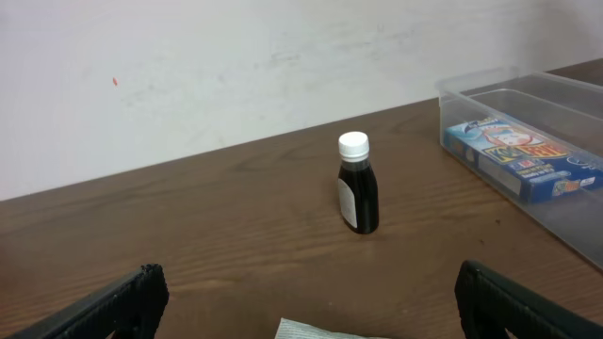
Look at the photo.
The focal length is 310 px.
Say which is nearer to the lens: the point at x=138, y=62 or the point at x=72, y=270.
Answer: point at x=72, y=270
Which is farther from the spot the photo was taken from, the point at x=80, y=168 or the point at x=65, y=213?
Answer: point at x=80, y=168
is the point at x=497, y=116 further away than 600 mm from cam
Write 1 for yes and 0 for no.
Answer: 0
Please determine whether the point at x=41, y=183 is closer to the camera than the point at x=212, y=190. Write 1 for yes and 0 for no.
Answer: 0
